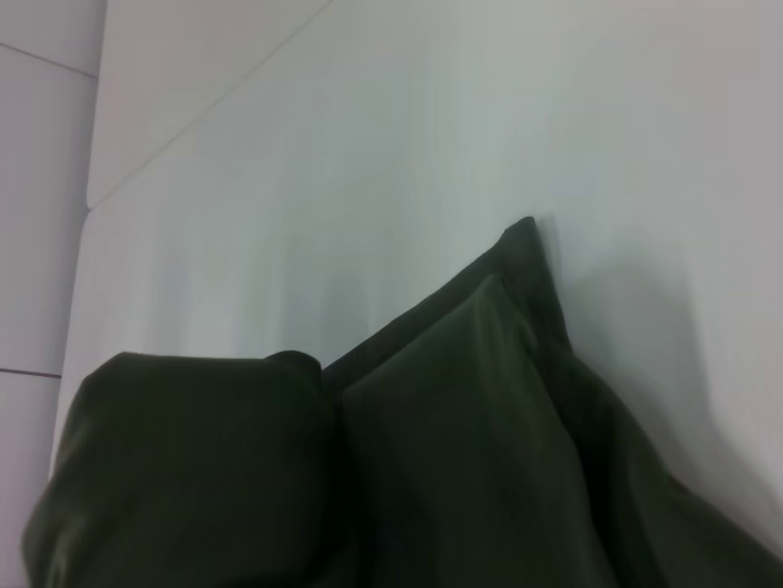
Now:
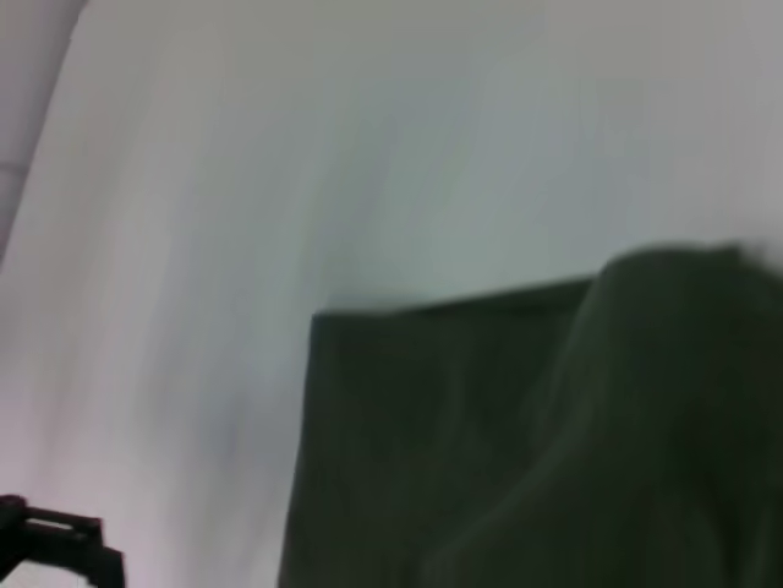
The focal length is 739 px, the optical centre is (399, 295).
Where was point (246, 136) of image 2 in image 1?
[201, 275]
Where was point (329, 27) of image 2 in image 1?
[243, 164]
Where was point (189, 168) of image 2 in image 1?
[166, 319]
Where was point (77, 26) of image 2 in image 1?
[82, 240]
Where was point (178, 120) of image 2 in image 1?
[155, 284]
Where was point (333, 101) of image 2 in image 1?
[253, 219]
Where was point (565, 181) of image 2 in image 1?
[416, 212]
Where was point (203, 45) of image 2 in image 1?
[164, 216]
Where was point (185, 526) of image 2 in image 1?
out of view
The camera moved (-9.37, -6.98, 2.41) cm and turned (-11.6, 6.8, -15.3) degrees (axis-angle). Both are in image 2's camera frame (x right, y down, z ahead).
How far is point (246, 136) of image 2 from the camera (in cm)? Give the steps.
In image 1: (201, 275)
Lens distortion: small
Corrected for the turn = (201, 275) rotated by (11.6, -6.8, 15.3) degrees = (130, 51)
Parallax in x = 130 - 246 = -116 px
Pixels from centre = 130 - 399 = -269 px
Depth = (focal length * move right - pixels from centre * move ahead) / parallax = (739 * (-9.37) - (-269) * 2.41) / (-116) = (-6924.43 - (-648.29)) / (-116) = -6276.14 / (-116) = 54.1 cm
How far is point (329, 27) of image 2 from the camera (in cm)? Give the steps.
In image 1: (243, 164)
Lens distortion: small
Corrected for the turn = (243, 164) rotated by (11.6, -6.8, 15.3) degrees = (202, -57)
Parallax in x = 202 - 329 = -127 px
Pixels from centre = 202 - 399 = -197 px
Depth = (focal length * move right - pixels from centre * move ahead) / parallax = (739 * (-9.37) - (-197) * 2.41) / (-127) = (-6924.43 - (-474.77)) / (-127) = -6449.66 / (-127) = 50.8 cm
